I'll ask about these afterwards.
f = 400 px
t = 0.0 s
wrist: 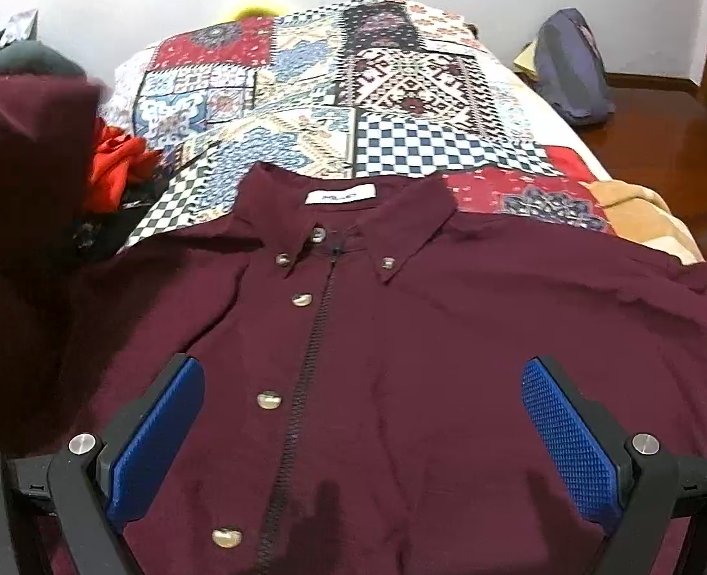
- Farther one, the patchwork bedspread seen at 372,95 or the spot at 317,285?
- The patchwork bedspread seen at 372,95
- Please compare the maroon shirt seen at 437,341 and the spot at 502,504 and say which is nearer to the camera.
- The spot at 502,504
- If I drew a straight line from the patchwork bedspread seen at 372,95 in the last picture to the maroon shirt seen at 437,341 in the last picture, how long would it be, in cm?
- 41.4 cm
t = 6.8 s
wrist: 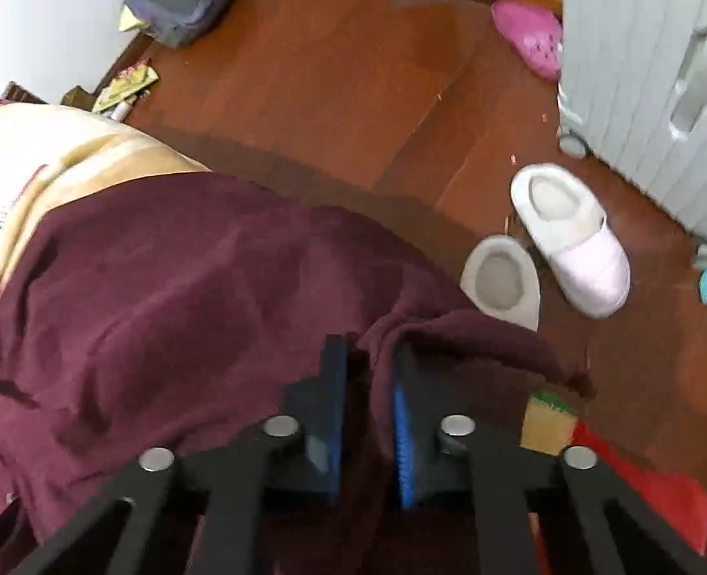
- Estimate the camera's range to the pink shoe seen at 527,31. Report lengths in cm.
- 62.0 cm
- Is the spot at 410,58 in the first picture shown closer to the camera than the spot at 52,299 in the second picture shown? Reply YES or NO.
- NO
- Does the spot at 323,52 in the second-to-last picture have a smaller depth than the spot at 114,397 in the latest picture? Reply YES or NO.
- NO
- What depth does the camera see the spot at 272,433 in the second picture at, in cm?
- 7.5 cm
